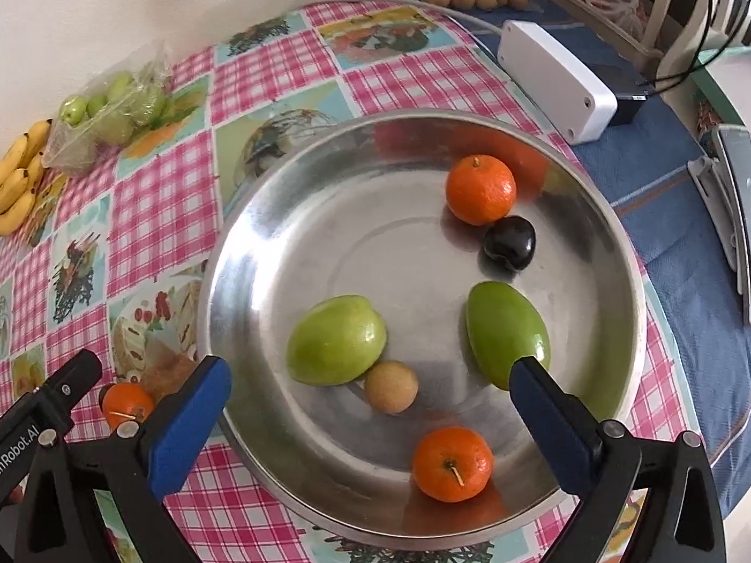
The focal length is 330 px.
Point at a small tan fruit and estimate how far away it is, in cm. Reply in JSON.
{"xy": [389, 383], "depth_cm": 14.6}
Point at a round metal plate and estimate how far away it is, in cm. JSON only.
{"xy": [350, 214], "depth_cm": 20.3}
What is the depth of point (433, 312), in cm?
17.7
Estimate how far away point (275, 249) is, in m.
0.19
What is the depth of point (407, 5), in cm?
30.4
